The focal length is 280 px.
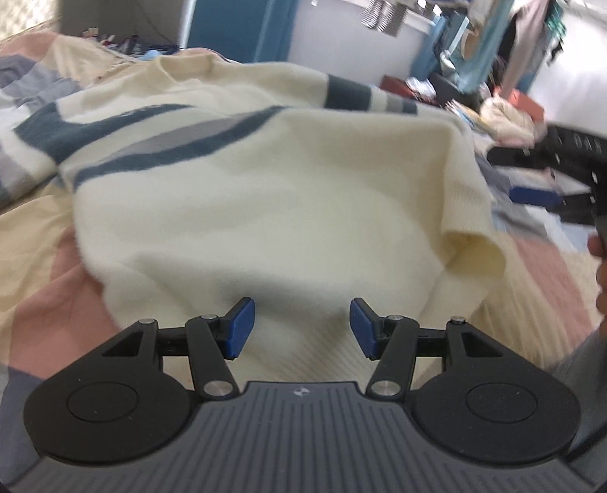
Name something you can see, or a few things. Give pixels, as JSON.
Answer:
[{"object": "patchwork bed cover", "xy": [34, 250]}, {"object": "cream sweater", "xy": [288, 190]}]

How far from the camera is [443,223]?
0.930 feet

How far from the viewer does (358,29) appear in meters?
1.802

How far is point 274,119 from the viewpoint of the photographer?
33.9cm

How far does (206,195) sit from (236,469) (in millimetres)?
244

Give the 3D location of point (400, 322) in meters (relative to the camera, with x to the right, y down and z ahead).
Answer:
(0.035, 0.030, 0.097)

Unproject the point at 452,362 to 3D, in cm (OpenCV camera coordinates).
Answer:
(4.2, 3.5, 6.8)

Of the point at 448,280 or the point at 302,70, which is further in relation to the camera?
the point at 302,70

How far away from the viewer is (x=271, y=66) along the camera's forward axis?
0.503 meters

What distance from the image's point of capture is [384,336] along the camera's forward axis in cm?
9.9

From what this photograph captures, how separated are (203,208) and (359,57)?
237.6 centimetres

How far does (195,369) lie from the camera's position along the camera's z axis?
0.067 m

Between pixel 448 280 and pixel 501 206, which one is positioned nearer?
pixel 448 280

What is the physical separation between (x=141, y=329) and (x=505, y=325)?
33.6cm

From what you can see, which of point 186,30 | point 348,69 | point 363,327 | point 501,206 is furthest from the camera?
point 348,69

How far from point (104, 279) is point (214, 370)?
14.9cm

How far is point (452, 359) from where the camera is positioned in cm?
6.8

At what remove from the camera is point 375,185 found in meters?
0.323
